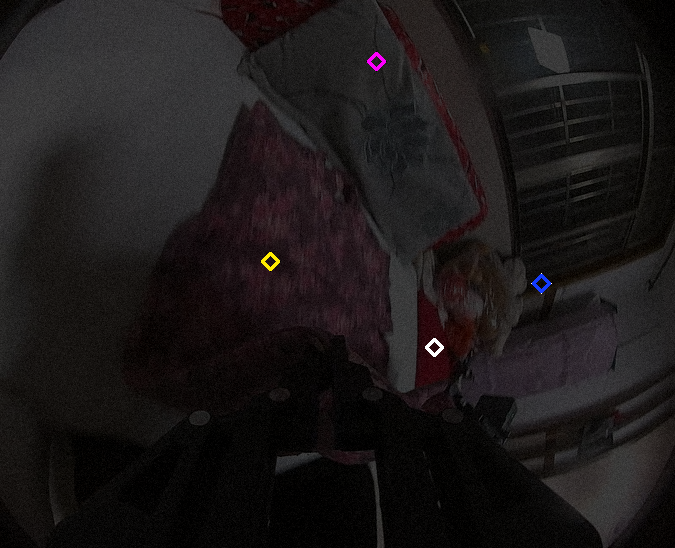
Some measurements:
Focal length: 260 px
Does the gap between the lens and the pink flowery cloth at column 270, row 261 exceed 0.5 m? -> nope
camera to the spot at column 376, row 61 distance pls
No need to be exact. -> approximately 0.33 m
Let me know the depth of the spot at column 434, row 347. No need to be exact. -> approximately 0.93 m
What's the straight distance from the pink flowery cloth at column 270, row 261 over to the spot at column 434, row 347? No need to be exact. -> approximately 0.86 m
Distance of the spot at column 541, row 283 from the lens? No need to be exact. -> approximately 1.37 m
